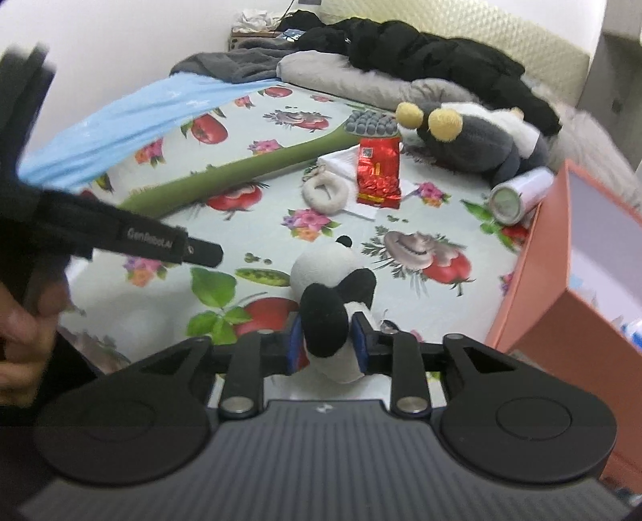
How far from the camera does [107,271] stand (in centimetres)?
23.6

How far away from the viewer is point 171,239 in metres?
0.12

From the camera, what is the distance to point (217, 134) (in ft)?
1.42

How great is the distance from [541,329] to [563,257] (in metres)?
0.05

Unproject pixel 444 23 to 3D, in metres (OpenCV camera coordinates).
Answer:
(0.729, -1.396, 1.331)

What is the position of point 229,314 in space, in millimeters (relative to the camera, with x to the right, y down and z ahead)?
(-77, 53, 227)

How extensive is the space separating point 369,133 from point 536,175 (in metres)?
0.29

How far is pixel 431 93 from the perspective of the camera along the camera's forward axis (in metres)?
0.57

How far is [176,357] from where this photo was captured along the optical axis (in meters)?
0.08

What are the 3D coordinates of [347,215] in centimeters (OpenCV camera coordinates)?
(2.4, -3.9, 33.9)

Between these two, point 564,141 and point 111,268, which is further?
point 564,141

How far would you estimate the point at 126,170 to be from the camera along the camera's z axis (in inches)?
11.47

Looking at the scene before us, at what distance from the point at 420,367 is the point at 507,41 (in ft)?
6.76

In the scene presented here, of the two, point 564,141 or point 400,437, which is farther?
point 564,141

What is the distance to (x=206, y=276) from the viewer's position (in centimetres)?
25.0

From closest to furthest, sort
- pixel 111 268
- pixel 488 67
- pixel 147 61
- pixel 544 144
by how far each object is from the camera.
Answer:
pixel 111 268
pixel 544 144
pixel 488 67
pixel 147 61

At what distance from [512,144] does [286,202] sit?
38.3 centimetres

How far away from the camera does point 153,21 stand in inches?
37.10

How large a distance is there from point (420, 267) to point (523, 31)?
1951 mm

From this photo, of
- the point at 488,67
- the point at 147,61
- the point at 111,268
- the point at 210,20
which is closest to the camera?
the point at 111,268

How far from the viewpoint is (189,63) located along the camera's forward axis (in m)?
0.76

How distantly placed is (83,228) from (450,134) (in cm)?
42.1

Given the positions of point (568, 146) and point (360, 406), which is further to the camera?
point (568, 146)
